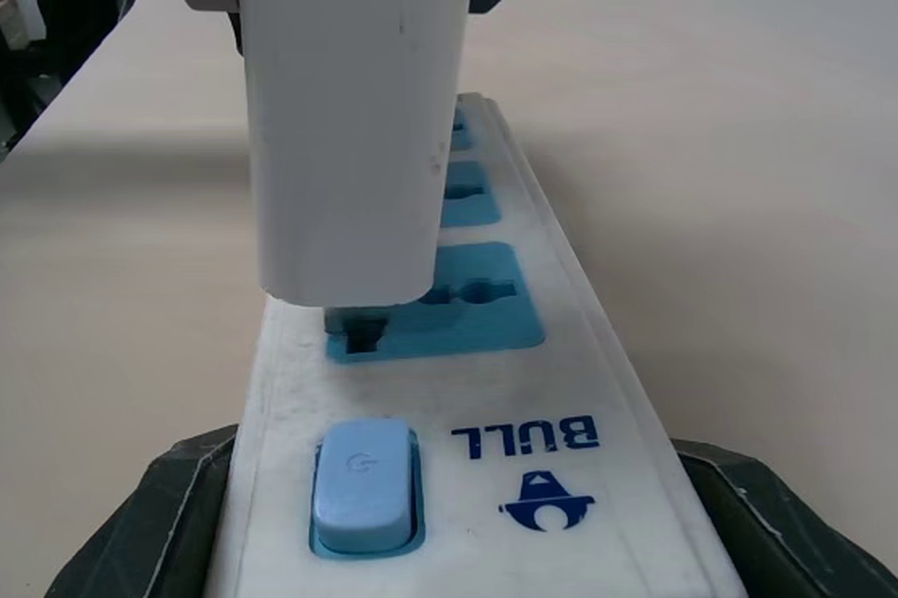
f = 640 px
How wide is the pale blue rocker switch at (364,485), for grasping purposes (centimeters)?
1.1 cm
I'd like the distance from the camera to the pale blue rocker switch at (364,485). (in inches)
2.7 in
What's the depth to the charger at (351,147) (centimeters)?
7.0 cm
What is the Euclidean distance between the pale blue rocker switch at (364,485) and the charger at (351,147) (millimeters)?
37 mm
